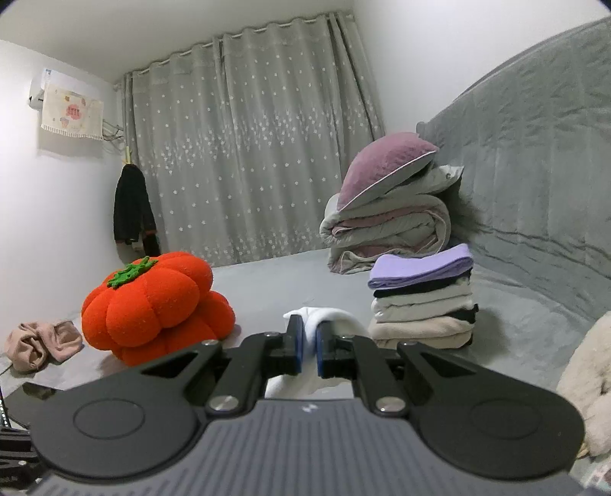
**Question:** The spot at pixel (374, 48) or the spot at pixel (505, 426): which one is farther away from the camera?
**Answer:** The spot at pixel (374, 48).

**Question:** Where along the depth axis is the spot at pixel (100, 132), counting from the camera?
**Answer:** 6.4 feet.

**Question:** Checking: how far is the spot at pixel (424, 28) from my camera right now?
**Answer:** 3.5 feet.

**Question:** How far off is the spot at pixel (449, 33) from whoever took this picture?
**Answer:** 2.9 feet.

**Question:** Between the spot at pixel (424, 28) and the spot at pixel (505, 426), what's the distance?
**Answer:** 5.7 feet.

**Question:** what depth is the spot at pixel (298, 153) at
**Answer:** 7.8 feet.

